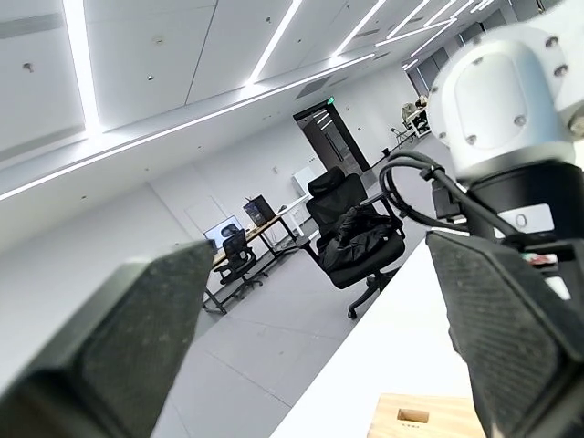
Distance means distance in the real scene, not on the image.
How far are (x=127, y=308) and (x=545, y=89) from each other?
0.675 feet

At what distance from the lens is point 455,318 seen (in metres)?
0.078

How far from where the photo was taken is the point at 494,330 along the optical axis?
2.43 inches

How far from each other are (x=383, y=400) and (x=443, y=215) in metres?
0.270

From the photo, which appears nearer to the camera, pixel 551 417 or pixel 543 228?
pixel 551 417

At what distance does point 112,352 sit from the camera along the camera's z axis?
0.053 meters

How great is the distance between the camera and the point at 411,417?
305mm

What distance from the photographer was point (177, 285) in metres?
0.071

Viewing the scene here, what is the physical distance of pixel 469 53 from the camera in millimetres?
160

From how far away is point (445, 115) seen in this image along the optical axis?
16.9cm

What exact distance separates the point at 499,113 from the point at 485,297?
0.438ft

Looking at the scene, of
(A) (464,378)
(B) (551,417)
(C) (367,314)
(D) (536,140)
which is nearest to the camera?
(B) (551,417)

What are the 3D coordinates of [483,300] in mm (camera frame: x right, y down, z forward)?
(42, 16, 65)

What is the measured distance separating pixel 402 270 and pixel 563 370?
565 millimetres

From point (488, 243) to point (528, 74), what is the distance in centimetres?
13.8

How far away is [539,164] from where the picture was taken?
14.7 centimetres

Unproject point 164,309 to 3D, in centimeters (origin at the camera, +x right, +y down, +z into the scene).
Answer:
(-3.3, 1.8, 6.7)

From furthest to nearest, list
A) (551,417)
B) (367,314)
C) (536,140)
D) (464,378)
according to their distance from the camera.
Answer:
(367,314) → (464,378) → (536,140) → (551,417)

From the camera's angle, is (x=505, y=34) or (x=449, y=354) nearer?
(x=505, y=34)

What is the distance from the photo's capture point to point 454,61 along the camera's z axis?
168 mm

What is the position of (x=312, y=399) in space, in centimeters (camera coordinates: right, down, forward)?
(1.5, 24.7, 41.4)
